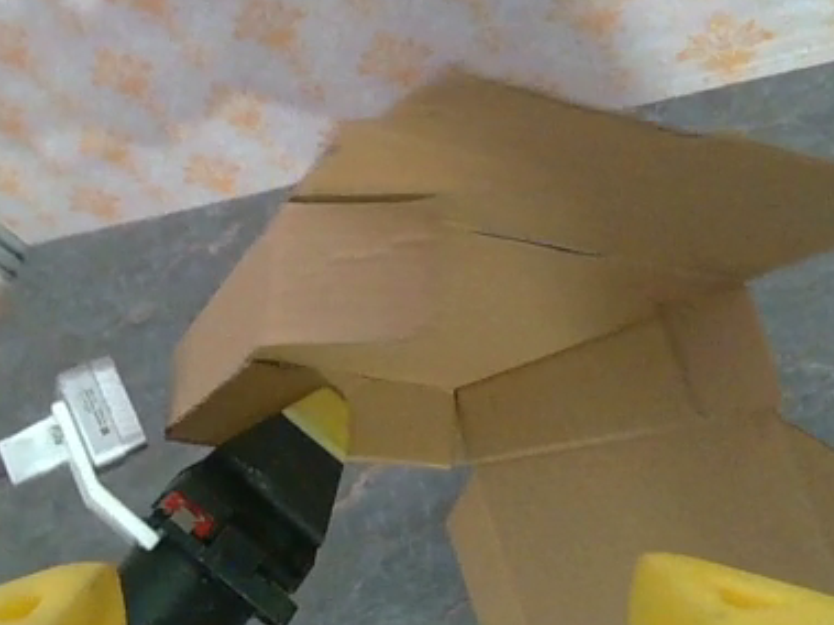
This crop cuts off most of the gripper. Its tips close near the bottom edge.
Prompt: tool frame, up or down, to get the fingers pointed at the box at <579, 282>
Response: Shift down.

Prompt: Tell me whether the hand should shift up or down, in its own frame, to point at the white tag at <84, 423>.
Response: It's down in the gripper's frame.

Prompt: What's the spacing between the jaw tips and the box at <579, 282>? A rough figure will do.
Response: It measures 18 cm.

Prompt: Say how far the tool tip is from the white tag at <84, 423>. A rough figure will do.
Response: I estimate 27 cm.

